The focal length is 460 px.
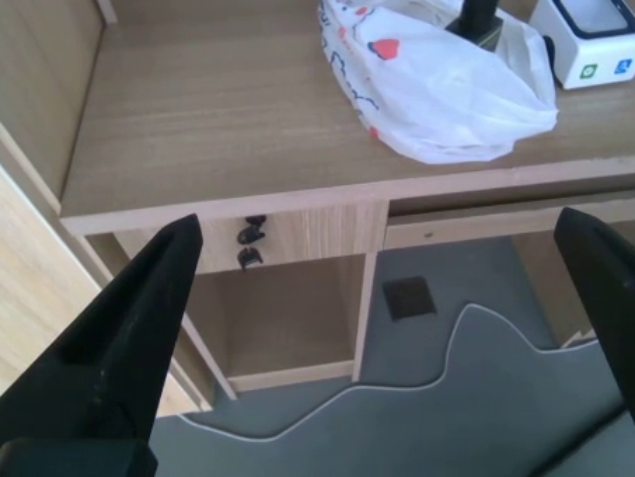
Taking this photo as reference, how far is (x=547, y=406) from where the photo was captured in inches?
38.81

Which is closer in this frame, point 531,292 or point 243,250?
point 243,250

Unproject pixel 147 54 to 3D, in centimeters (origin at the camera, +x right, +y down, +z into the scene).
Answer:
(-20.9, -22.8, 57.8)

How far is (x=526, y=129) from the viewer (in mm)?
431

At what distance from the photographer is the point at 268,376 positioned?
0.929 meters

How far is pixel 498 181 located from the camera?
1.535 feet

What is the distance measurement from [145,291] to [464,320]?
1101mm

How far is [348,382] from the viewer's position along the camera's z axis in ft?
3.372

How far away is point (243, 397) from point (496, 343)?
0.601 meters

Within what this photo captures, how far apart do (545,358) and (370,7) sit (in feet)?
3.047

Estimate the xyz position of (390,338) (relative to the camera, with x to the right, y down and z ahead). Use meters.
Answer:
(0.174, 0.240, 1.086)

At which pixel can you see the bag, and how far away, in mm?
(447,70), 404 mm

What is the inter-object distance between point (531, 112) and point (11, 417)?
1.475 feet

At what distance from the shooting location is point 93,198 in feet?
1.454

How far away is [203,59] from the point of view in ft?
1.865

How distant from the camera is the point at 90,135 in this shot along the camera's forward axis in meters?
0.492

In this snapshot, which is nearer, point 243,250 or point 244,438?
point 243,250

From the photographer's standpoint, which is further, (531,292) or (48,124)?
(531,292)
